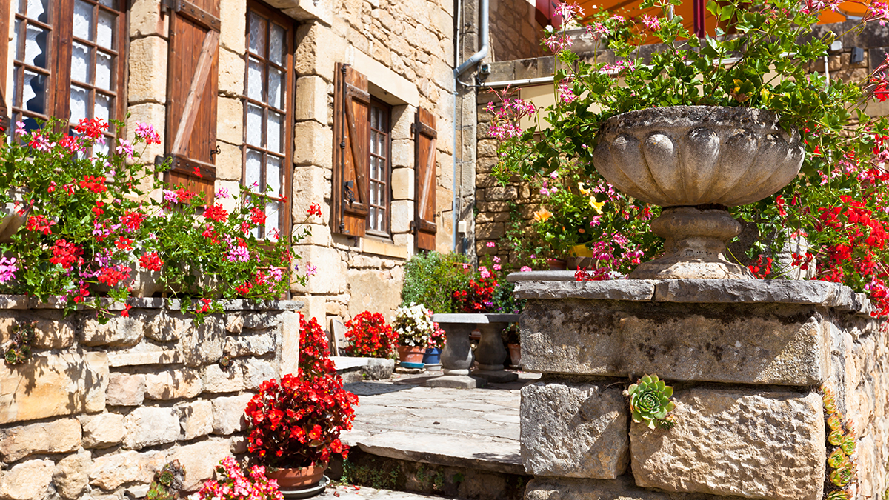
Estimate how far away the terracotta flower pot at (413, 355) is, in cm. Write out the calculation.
Endpoints: (398, 350), (425, 352)
Physical span ≈ 26.2 cm
Apparent span = √((425 - 398)² + (352 - 350)²) = 27 px
Focal length ≈ 740 px
Distance = focal length · physical span / apparent span = 740 · 26.2 / 27 = 718.1 cm
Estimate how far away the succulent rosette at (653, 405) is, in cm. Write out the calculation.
Endpoints: (654, 374), (654, 429)
Physical span ≈ 16.5 cm
Apparent span = 429 - 374 = 55 px
Distance = focal length · physical span / apparent span = 740 · 16.5 / 55 = 222.0 cm
